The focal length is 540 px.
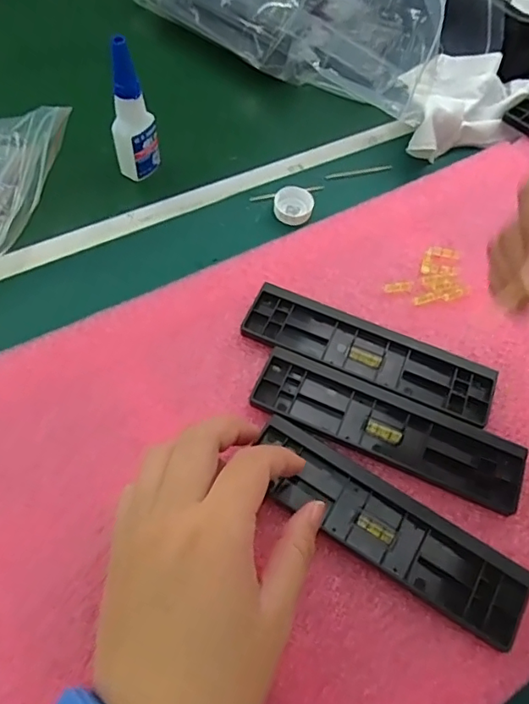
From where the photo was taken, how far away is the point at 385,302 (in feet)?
1.23

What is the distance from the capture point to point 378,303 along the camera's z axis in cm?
37.4

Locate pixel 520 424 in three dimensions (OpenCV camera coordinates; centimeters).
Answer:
(15.7, 4.4, 33.5)

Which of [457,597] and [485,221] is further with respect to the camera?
[485,221]

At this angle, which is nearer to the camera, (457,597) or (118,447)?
(457,597)

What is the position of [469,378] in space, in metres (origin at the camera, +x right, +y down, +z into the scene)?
(0.128, 0.017, 0.340)

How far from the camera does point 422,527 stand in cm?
29.2

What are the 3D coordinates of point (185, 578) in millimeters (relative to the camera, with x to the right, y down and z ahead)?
(-30, 87, 210)

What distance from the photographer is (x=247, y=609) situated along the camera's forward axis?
210mm

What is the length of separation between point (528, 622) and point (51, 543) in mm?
248

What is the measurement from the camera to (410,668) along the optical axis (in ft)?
0.87

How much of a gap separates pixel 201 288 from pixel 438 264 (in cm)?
16.9

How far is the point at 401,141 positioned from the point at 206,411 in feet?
1.01

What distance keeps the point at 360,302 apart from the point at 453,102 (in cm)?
21.6

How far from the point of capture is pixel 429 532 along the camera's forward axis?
291 mm

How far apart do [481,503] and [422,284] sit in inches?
5.99

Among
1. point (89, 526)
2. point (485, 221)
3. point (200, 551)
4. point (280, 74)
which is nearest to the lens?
point (200, 551)

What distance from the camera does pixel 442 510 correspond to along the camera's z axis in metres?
0.30

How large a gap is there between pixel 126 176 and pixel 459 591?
39.1 cm

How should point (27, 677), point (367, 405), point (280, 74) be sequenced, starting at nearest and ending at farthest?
point (27, 677)
point (367, 405)
point (280, 74)

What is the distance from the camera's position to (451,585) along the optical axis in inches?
10.95

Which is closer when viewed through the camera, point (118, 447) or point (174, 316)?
point (118, 447)

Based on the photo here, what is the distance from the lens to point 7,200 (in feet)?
1.33
